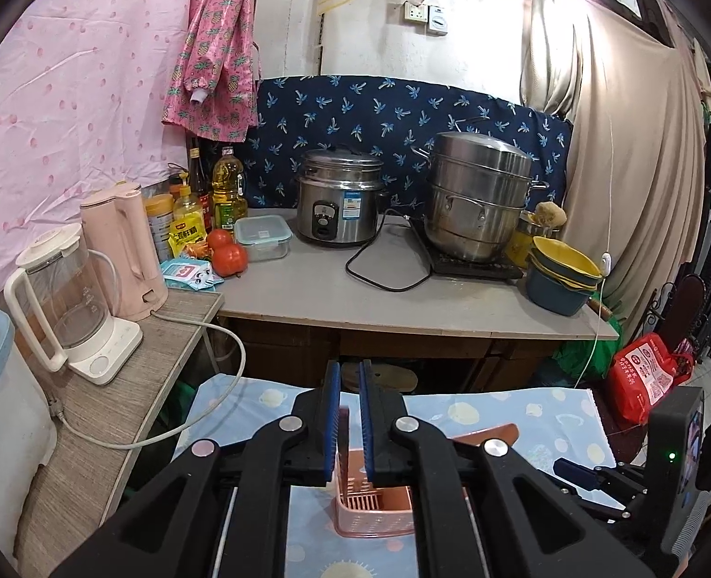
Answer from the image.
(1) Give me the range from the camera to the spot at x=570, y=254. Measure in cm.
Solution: approx. 69.6 centimetres
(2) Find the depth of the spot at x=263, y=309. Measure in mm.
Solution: approx. 558 millimetres
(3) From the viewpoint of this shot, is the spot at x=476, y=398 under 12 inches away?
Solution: no
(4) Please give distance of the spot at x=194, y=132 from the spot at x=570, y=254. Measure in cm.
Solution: approx. 123.7 centimetres
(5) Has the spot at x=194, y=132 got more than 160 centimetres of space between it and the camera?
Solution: no
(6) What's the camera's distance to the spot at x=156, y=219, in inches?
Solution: approx. 23.7 inches
